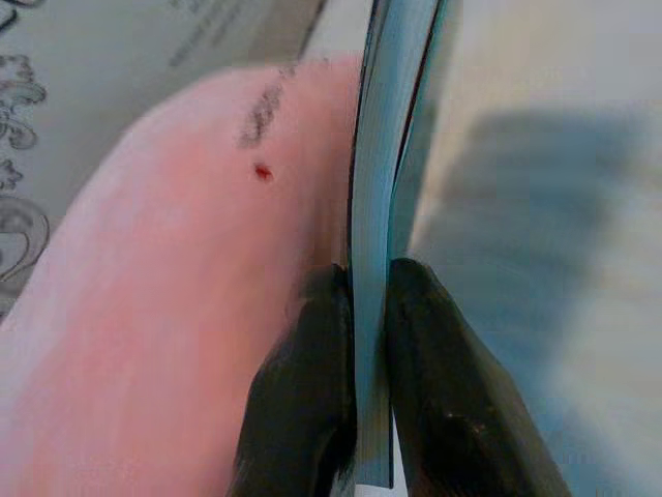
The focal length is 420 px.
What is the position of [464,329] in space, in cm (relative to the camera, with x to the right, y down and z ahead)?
(2.3, 1.4, 7.1)

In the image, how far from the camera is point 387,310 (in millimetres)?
79

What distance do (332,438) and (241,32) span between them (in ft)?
1.95

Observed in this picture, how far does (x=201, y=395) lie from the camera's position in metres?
0.16

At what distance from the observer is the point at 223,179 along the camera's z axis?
209 mm

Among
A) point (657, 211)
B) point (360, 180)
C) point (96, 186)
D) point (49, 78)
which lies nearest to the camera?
point (360, 180)

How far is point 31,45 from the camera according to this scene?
15.59 inches

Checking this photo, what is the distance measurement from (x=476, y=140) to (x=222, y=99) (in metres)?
0.15

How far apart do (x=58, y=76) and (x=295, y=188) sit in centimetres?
33.2

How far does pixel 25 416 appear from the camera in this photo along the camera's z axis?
172 millimetres

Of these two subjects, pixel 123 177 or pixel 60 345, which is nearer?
pixel 60 345

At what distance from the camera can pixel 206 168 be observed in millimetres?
214

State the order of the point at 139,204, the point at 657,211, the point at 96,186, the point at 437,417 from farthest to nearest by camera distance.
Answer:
the point at 96,186
the point at 139,204
the point at 657,211
the point at 437,417

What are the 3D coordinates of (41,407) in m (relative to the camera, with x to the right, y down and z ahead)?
(-0.120, 0.067, 0.173)

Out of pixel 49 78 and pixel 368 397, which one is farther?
pixel 49 78

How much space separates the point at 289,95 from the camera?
9.63 inches

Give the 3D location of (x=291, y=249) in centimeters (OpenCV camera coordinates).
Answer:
(-1.9, 0.2, 20.2)

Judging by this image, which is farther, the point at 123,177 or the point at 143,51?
the point at 143,51

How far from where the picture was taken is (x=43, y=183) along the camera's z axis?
1.190 ft

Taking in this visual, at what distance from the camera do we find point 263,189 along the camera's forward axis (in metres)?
0.21

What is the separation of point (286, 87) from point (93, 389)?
186 mm
